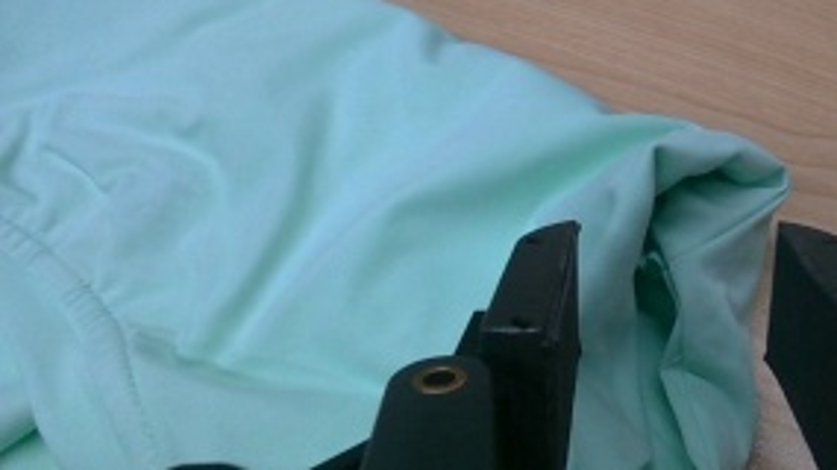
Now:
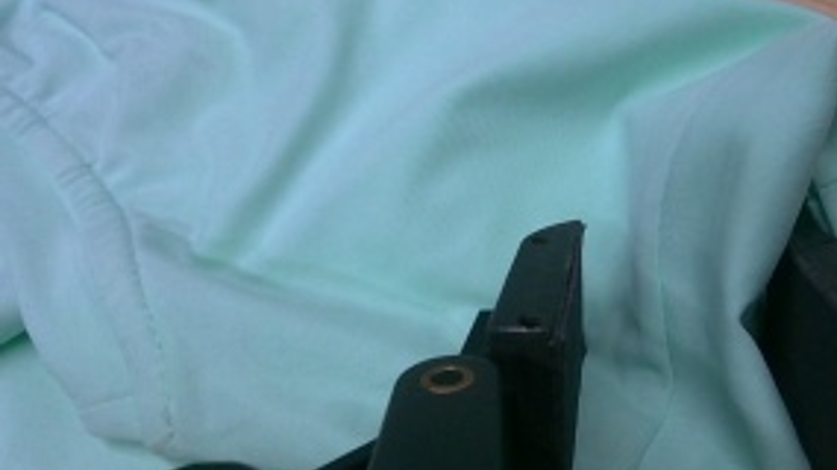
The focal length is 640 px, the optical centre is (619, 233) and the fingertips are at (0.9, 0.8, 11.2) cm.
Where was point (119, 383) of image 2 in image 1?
out of view
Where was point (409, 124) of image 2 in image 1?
[360, 232]
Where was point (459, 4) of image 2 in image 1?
[399, 131]
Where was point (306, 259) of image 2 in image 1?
[273, 354]
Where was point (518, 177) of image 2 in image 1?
[454, 270]
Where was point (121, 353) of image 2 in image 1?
[119, 445]
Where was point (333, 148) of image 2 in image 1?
[296, 255]
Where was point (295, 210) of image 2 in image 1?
[263, 311]
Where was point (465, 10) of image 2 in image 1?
[404, 135]
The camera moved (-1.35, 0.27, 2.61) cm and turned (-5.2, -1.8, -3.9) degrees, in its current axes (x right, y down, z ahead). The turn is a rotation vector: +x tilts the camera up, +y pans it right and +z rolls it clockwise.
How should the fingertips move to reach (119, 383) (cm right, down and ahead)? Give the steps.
In image 1: out of view, so can't triangulate
Depth by eye ≈ 9.8 cm
Right of the camera = (x − centre x) × depth ÷ focal length = (119 − 619) × 9.8 ÷ 640 = -7.7 cm
Down from the camera = (y − centre y) × depth ÷ focal length = (383 − 233) × 9.8 ÷ 640 = 2.3 cm
Offset = (right, down, depth) − fingertips = (-7.7, 2.3, 9.8) − (0.9, 0.8, 11.2) = (-8.6, 1.5, -1.4) cm
Would the fingertips close on that exact spot? no
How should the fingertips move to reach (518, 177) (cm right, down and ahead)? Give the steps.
In image 1: (454, 270)
Lens distortion: small
Corrected for the turn = (454, 270) rotated by (5.2, 1.8, 3.9) degrees = (475, 201)
Shift in x = 475 − 518 = -43 px
Pixels from centre = 475 − 619 = -144 px
Depth = (focal length × move right − pixels from centre × move ahead) ÷ shift = (640 × (-1.35) − (-144) × 2.61) ÷ (-43) = (-864 − (-375.84)) ÷ (-43) = -488.16 ÷ (-43) = 11.4 cm
Right of the camera = (x − centre x) × depth ÷ focal length = (518 − 619) × 11.4 ÷ 640 = -1.8 cm
Down from the camera = (y − centre y) × depth ÷ focal length = (177 − 233) × 11.4 ÷ 640 = -1.0 cm
Offset = (right, down, depth) − fingertips = (-1.8, -1.0, 11.4) − (0.9, 0.8, 11.2) = (-2.7, -1.8, 0.2) cm
Would the fingertips close on that exact spot? maybe
